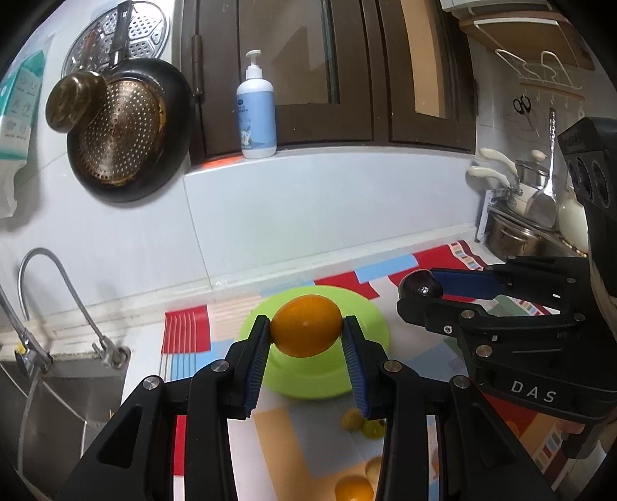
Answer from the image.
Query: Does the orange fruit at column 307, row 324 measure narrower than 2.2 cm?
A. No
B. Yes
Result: A
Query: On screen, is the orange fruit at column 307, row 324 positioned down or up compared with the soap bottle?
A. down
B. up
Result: A
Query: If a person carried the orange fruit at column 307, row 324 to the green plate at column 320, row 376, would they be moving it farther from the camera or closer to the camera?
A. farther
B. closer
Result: A
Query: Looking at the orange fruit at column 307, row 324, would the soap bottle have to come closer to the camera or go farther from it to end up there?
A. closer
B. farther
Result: A
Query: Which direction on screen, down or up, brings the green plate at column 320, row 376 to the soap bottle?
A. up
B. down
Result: A
